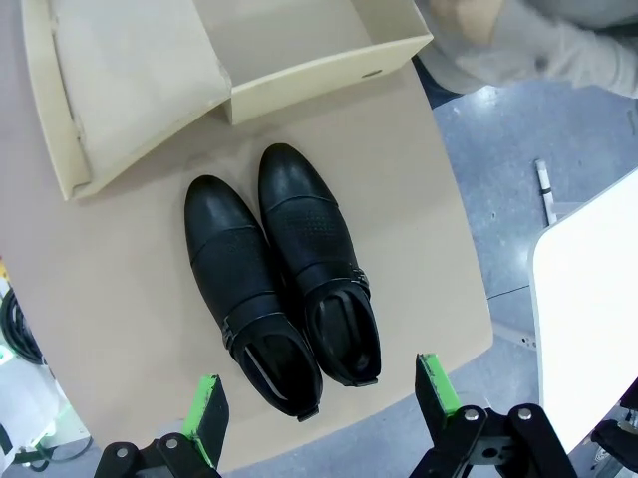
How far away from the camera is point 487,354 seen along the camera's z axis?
1.564 m

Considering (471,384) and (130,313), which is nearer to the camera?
(130,313)

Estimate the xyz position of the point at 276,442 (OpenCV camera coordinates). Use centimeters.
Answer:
(-5.6, 26.3, 43.5)

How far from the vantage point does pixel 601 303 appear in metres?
0.571

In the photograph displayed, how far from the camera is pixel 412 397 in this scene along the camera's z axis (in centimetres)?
150.7

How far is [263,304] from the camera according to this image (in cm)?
32.6

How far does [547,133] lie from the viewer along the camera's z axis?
1543 mm

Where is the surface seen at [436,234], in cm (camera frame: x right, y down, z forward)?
(15.4, -1.6, 45.7)

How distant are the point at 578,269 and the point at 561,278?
2.15 inches

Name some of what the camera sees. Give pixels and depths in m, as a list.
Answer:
- shoes [300, 259]: 0.346 m

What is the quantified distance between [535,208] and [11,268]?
1.916 m

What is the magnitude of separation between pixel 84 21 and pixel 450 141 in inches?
55.04

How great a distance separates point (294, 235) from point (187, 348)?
0.627 feet

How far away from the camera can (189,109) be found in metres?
0.285

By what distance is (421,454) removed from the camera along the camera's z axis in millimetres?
1549

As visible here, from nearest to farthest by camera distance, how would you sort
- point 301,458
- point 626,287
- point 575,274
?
1. point 575,274
2. point 626,287
3. point 301,458

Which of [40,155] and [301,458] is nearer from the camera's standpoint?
[40,155]

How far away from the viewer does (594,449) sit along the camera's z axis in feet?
6.094
